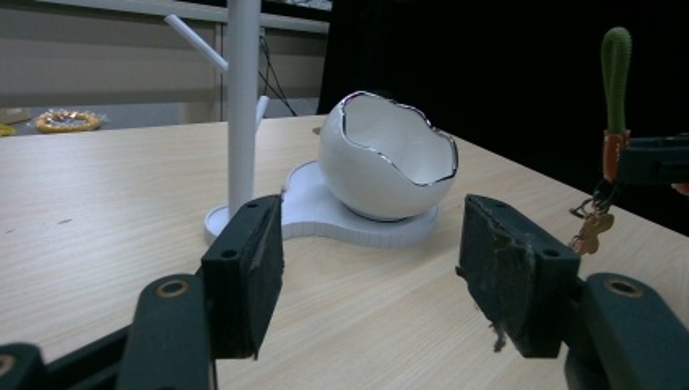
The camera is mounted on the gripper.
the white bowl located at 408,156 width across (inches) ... 4.9
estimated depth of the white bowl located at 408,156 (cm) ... 38.7
